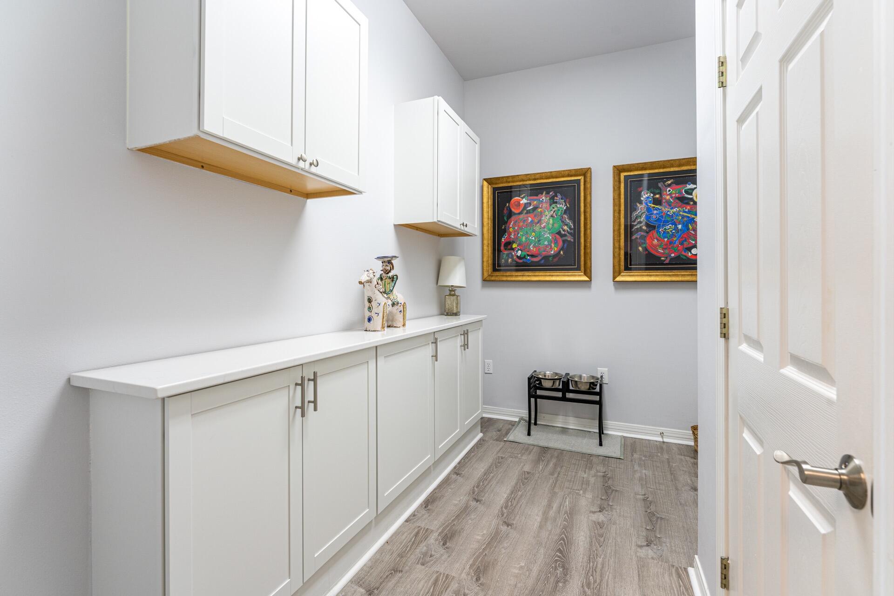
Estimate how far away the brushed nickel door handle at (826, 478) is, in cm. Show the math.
Opposite edges: (775, 451), (868, 497)
Physical span ~ 14.8 cm
Span in pixels = sqrt((868 - 775)**2 + (497 - 451)**2) = 104 px
Focal length ~ 400 px
Depth = focal length * physical span / span in pixels = 400 * 14.8 / 104 = 56.9 cm
